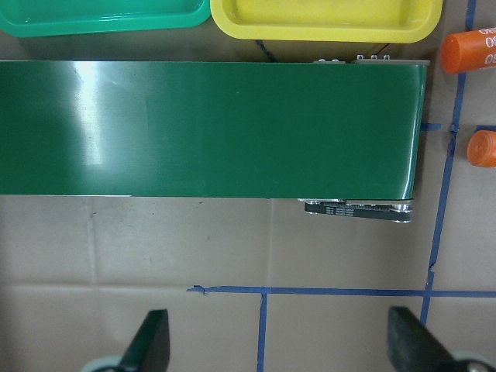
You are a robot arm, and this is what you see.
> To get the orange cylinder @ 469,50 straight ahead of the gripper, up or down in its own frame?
Up
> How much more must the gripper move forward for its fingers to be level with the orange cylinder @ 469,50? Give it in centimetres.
25.9 centimetres
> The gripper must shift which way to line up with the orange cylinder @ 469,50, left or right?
Right
